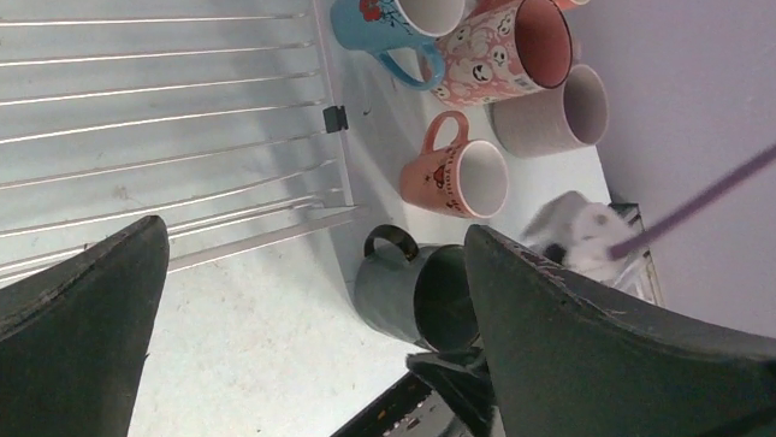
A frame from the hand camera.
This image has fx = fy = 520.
1. Is the dish rack seen at (73,83) neither right of the centre nor in the exact middle of the photo?
Yes.
2. Sorting the dark grey mug seen at (413,302) and the blue mug seen at (400,7) by pixel row counted from the top, largest first, which ends up first in the list: the blue mug seen at (400,7) or the dark grey mug seen at (413,302)?
The dark grey mug.
